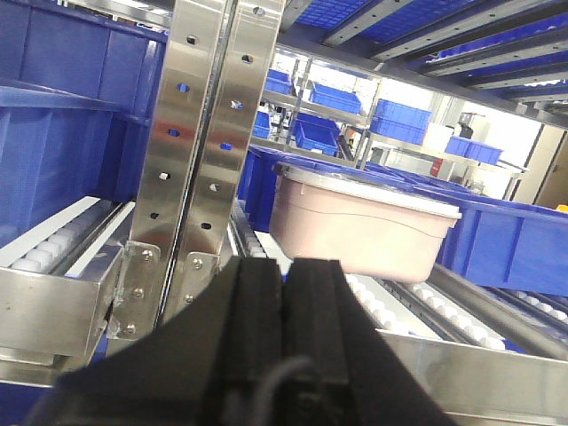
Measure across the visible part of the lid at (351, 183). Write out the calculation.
Physical size ≈ 29.9 cm
Edge pixels: (279, 167), (458, 208)
Apparent size = √((458 − 279)² + (208 − 167)²) = 184 px
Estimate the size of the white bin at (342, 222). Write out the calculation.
Physical size ≈ 28.4 cm
Edge pixels: (275, 205), (438, 247)
Apparent size = √((438 − 275)² + (247 − 205)²) = 168 px
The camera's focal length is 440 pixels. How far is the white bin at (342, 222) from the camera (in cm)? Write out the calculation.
Depth = focal length × physical size ÷ apparent size = 440 × 28.4 ÷ 168 = 74.4 cm
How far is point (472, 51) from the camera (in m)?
1.018
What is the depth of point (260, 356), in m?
0.077
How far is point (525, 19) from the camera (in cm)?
81.2
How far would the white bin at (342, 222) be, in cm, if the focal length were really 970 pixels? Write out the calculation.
Depth = focal length × physical size ÷ apparent size = 970 × 28.4 ÷ 168 = 164.0 cm
